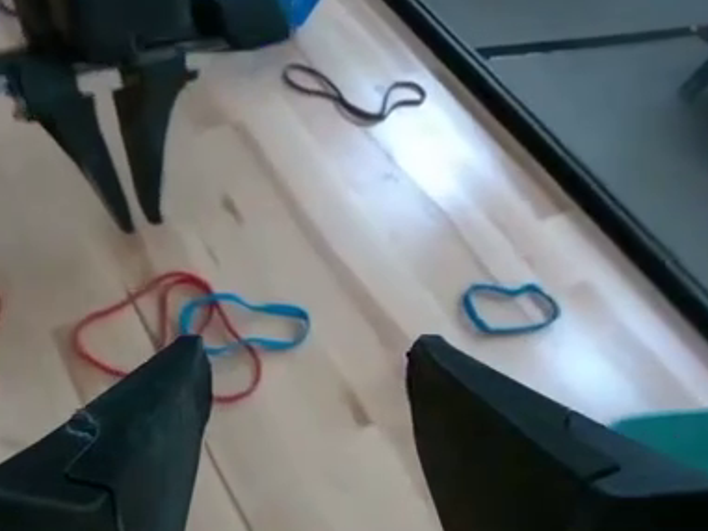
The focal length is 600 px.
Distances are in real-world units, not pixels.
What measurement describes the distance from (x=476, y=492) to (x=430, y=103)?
0.468 m

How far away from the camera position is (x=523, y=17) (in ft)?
9.002

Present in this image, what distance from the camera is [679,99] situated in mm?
2797

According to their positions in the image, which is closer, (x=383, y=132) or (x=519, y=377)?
(x=519, y=377)

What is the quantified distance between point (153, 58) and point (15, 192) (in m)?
0.123

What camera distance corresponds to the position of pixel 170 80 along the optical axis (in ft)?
0.896

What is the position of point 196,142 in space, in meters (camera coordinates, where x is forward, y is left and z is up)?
(0.392, 0.105, 0.082)

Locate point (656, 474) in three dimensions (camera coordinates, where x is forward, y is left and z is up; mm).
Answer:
(67, -30, -21)

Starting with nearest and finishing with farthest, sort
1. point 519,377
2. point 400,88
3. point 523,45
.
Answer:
1. point 519,377
2. point 400,88
3. point 523,45

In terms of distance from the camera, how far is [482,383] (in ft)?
0.288

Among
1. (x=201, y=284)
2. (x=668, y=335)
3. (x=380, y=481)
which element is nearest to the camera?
(x=380, y=481)

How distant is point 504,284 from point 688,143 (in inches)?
99.06

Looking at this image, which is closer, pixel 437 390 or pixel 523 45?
pixel 437 390

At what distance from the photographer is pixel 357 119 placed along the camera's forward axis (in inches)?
18.49

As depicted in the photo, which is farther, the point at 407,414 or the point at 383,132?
the point at 383,132

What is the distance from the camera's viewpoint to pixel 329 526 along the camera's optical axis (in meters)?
0.281

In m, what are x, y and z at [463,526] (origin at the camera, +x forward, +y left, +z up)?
(0.089, -0.015, -0.037)

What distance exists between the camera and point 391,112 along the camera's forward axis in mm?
492

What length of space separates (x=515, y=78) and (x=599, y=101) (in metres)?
0.379

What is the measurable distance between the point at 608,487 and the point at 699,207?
256.4 cm

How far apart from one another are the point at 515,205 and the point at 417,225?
0.096 meters

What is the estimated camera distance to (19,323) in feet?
0.898

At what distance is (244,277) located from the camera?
1.127ft
